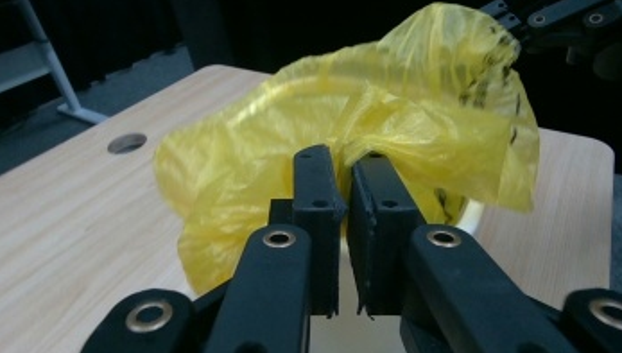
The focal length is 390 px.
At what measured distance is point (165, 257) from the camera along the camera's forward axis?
340 millimetres

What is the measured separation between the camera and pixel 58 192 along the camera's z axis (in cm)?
42.4

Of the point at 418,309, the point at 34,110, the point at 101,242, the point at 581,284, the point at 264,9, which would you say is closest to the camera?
the point at 418,309

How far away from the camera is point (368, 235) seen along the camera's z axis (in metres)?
0.081

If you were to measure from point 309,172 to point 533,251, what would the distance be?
29.8 cm

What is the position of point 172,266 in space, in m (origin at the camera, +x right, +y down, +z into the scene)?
(-0.118, 0.076, 0.331)

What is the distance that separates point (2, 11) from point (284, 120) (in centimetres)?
218.3

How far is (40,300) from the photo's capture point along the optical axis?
0.310 m

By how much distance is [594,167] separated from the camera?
1.319 ft

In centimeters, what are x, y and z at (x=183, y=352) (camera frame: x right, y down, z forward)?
(-1.8, 2.5, 5.6)

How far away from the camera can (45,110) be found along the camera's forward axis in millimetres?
2046

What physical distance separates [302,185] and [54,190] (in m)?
0.441

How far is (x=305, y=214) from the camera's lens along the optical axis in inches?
3.11

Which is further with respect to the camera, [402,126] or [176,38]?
[176,38]

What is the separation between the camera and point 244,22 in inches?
58.00

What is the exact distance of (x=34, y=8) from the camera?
6.119 ft

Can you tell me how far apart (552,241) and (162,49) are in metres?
2.719

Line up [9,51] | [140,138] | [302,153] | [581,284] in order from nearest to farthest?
1. [302,153]
2. [581,284]
3. [140,138]
4. [9,51]

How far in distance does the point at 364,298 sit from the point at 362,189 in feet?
0.081

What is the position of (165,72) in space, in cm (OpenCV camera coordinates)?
(-89.1, -63.9, 237.0)

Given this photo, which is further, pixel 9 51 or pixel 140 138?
pixel 9 51

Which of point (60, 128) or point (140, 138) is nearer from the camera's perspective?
point (140, 138)
